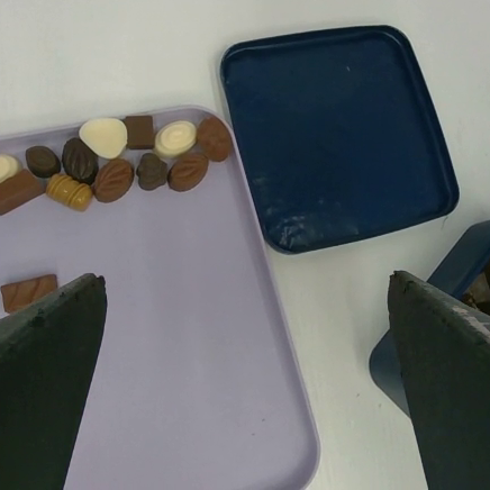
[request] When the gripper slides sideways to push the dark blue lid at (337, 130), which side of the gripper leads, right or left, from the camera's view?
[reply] right
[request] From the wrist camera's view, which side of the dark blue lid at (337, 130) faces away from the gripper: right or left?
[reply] right
